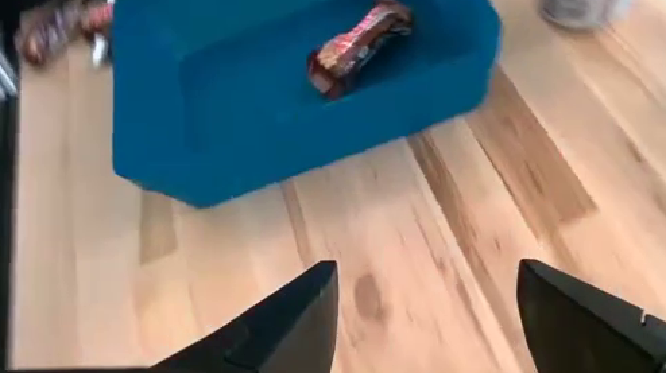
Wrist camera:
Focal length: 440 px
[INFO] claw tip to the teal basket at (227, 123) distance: 298 millimetres
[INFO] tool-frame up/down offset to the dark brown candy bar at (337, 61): Up: 41 millimetres
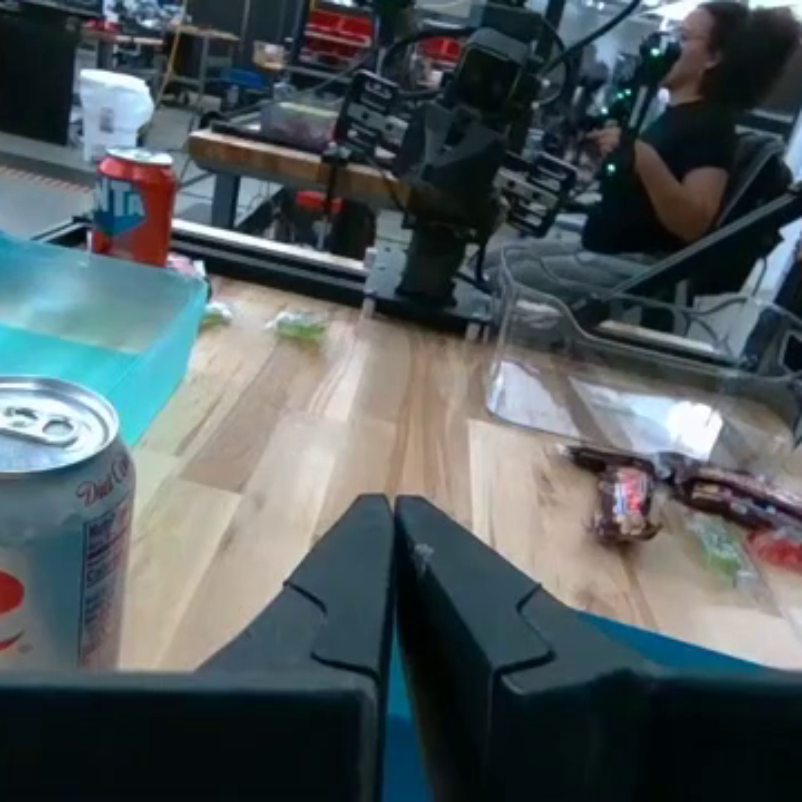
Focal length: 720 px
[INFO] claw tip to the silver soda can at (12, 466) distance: 114 millimetres
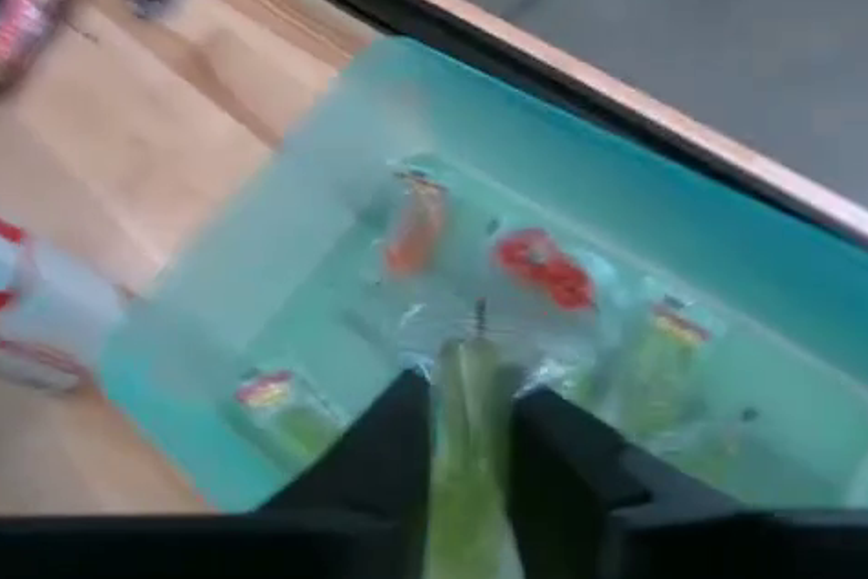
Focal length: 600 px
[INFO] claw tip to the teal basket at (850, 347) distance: 182 millimetres
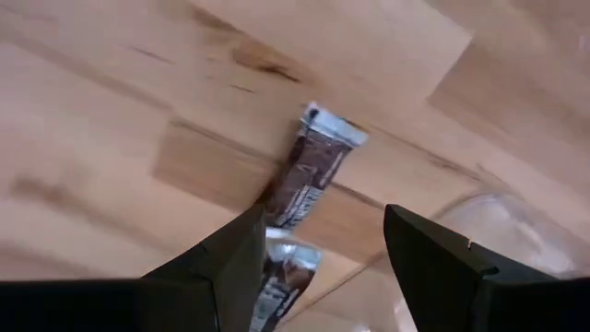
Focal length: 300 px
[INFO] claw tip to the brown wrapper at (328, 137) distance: 47 millimetres
